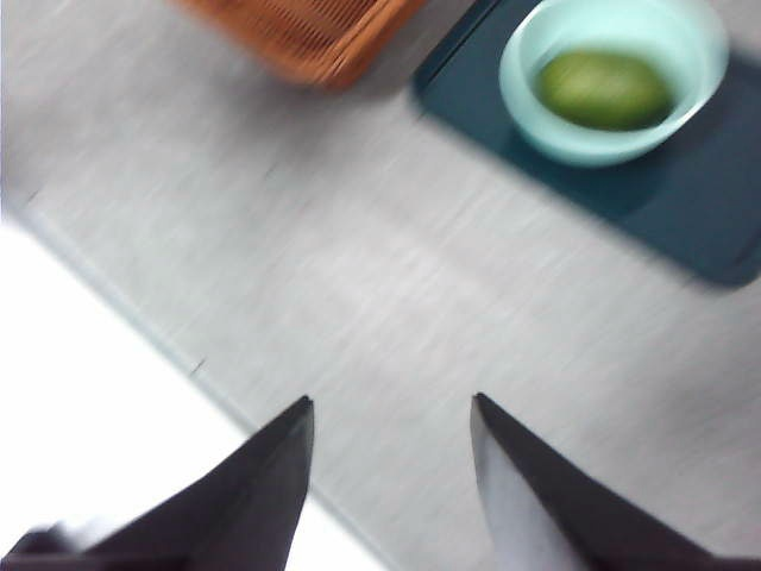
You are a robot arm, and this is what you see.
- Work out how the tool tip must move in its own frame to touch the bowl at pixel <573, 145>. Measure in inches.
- Right by 4.4 inches, then up by 1.3 inches, then forward by 9.0 inches
